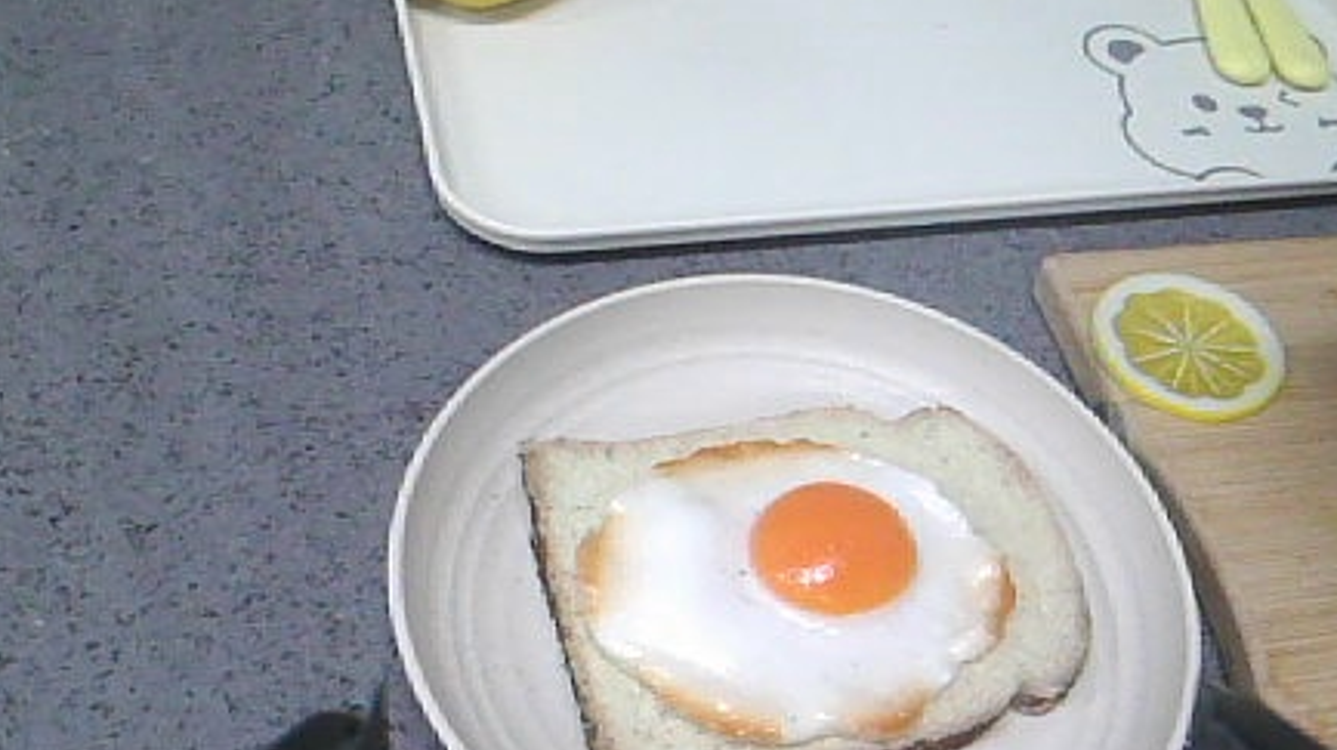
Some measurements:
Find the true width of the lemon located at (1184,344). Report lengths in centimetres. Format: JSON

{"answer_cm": 6.1}

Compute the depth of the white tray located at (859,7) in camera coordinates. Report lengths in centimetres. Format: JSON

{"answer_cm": 58.5}

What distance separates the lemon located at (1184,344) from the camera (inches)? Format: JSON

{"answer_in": 18.1}

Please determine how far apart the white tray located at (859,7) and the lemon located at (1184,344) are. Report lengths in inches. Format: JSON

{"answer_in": 8.2}

